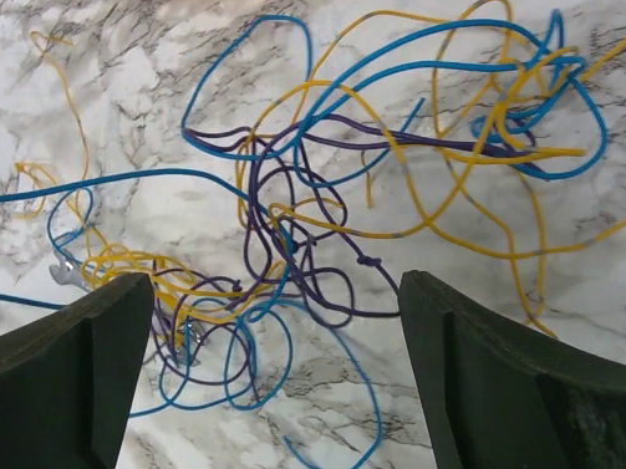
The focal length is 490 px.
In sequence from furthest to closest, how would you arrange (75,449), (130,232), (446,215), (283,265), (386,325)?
1. (130,232)
2. (283,265)
3. (386,325)
4. (446,215)
5. (75,449)

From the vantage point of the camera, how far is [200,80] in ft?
0.841

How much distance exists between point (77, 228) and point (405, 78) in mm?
245

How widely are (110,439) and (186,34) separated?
0.703 feet

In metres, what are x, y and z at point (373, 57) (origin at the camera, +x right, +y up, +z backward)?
(0.026, 0.075, -0.206)

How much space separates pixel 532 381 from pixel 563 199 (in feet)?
0.416

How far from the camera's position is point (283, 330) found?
249 mm

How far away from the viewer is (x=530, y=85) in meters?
0.177

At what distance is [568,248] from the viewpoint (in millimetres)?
178

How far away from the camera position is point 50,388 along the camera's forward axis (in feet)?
0.282

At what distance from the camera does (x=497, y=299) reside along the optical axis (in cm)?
19.4

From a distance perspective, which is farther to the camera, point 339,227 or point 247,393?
point 247,393

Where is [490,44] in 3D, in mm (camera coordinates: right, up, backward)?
(67, 71, -182)

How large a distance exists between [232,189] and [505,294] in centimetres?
13.7

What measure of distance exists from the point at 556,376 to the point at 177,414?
274 millimetres

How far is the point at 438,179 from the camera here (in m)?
0.199

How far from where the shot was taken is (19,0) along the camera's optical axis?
33.3 cm

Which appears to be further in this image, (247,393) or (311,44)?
(247,393)

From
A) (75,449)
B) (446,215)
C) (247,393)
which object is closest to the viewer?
(75,449)

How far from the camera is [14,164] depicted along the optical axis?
36.1cm

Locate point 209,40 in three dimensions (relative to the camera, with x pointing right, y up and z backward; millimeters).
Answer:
(-54, 102, -250)

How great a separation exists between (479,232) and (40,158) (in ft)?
1.006

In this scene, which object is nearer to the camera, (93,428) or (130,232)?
(93,428)
